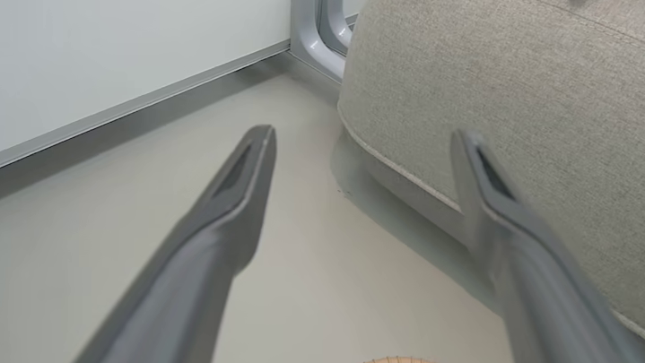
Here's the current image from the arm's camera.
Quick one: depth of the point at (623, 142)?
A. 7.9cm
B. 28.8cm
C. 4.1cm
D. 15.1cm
B
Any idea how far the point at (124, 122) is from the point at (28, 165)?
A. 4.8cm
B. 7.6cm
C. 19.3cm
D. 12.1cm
D
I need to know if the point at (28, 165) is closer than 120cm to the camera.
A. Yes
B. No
A
